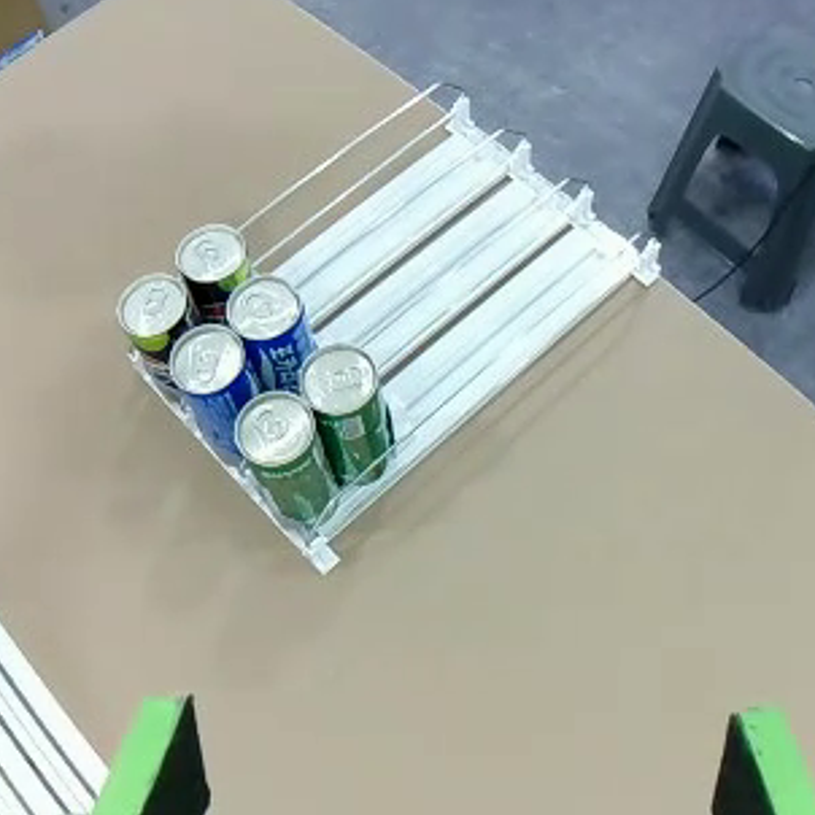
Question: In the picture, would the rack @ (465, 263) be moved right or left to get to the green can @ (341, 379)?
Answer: left

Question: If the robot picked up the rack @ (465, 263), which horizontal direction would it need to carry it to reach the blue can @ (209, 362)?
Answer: left

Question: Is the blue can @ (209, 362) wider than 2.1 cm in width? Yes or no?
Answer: yes

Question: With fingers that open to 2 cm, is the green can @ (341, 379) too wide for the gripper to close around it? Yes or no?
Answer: yes

